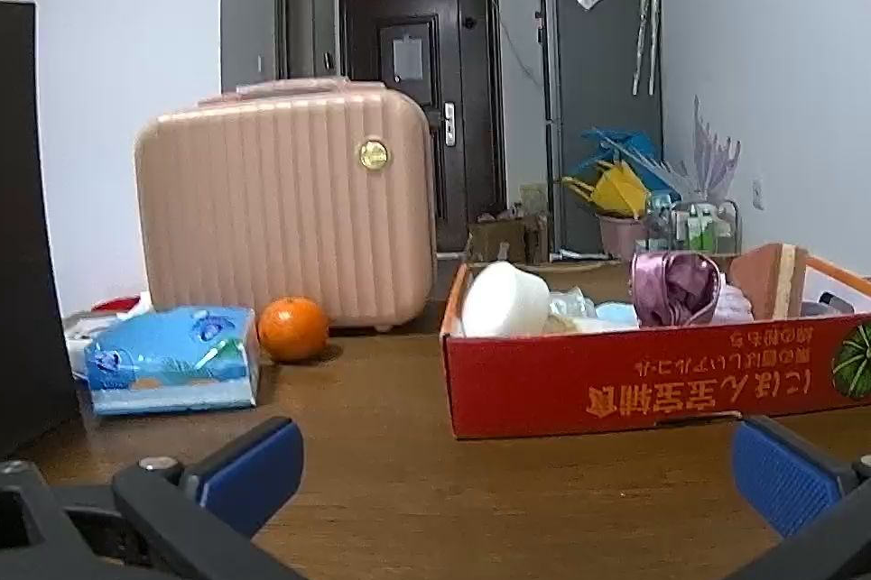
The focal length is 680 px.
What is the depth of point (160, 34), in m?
2.519
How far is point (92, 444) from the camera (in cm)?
39.5
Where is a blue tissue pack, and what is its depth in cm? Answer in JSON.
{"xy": [190, 355], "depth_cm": 45.2}
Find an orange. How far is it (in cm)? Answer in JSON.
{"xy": [291, 323], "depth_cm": 56.2}
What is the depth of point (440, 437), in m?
0.424
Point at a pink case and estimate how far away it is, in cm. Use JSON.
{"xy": [301, 188], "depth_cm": 61.1}
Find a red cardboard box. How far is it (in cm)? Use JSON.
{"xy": [557, 384], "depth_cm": 40.9}
